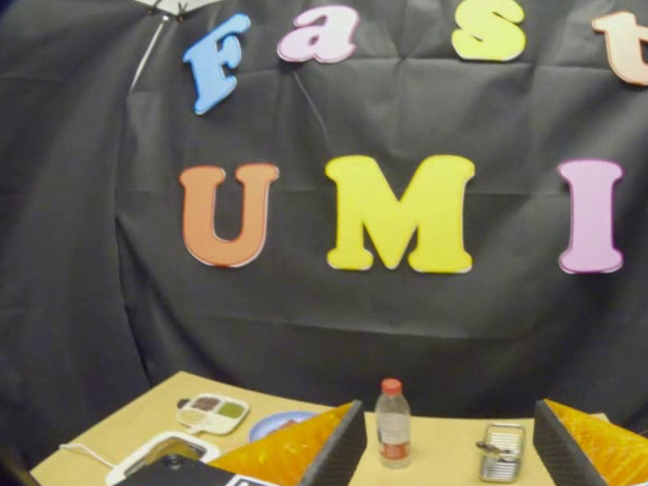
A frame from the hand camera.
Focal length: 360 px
Judge whether the divided dish at (213, 412) lies more than 40 in away from the camera. Yes or no?
Answer: no
Say the depth of the metal toaster at (500, 451). Tell me briefly.
Answer: 18.2 in from the camera.
Please compare the spot at pixel (564, 117) and the small bottle at (393, 423) and say which is nearer to the camera. Answer in a sentence.
Answer: The small bottle at (393, 423) is closer to the camera.
Is the spot at pixel (174, 363) nearer the camera than the spot at pixel (521, 476), or is it the reverse? Tell me briefly.
Answer: Going with the spot at pixel (521, 476).
Guess how far the spot at pixel (375, 205) is from the lens. Answer in a sentence.
Answer: I'd say 33.8 in.
how far is it the spot at pixel (564, 117) to the metal toaster at (500, 451)
Answer in a sentence.
Answer: It comes to 33.4 in.
quick q: the spot at pixel (509, 45) under 20 in from the cam? Yes or no?
Answer: no
From this vantage point, how far off is the spot at pixel (449, 423)? Answer in a sentence.
Answer: It's about 26.9 in away.
